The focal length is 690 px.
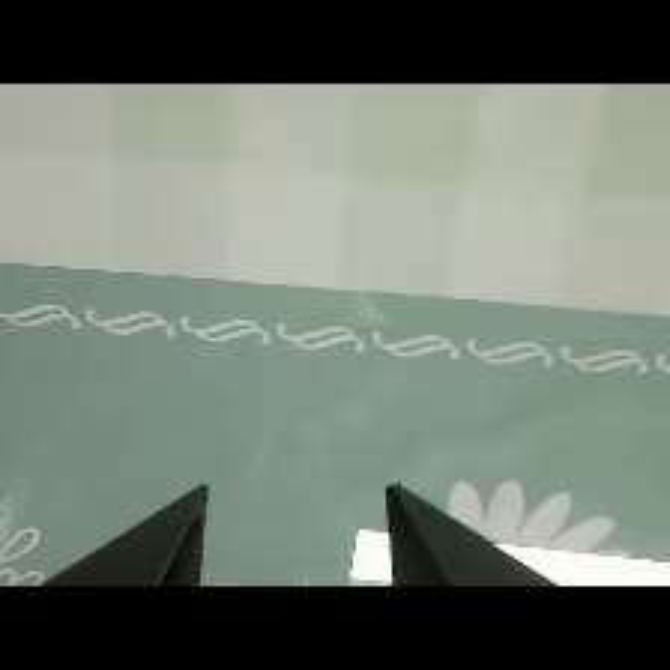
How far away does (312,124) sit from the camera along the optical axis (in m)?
0.246

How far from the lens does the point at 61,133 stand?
0.248m

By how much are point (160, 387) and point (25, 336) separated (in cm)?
5.7

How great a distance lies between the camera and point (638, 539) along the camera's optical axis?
316 mm

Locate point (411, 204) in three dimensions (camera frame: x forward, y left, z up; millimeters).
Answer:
(257, -45, 63)

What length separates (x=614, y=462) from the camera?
300 millimetres

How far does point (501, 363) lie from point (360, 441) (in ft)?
0.220

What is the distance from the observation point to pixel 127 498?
30.5 centimetres

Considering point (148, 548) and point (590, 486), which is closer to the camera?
point (148, 548)

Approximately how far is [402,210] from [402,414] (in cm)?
8.5

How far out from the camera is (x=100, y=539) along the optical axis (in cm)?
31.2

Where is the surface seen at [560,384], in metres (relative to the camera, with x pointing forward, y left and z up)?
(0.286, -0.113, -0.005)

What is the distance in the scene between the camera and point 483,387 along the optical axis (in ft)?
0.939

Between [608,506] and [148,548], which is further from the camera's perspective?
[608,506]

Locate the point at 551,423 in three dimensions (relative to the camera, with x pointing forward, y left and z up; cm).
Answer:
(29.3, -11.1, -2.2)

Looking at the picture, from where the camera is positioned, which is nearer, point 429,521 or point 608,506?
point 429,521

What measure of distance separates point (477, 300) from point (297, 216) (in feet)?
0.258

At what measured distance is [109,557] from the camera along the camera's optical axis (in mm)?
143

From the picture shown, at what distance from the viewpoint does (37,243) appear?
263 millimetres

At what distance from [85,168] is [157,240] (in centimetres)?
3.6

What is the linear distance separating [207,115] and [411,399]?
0.138m
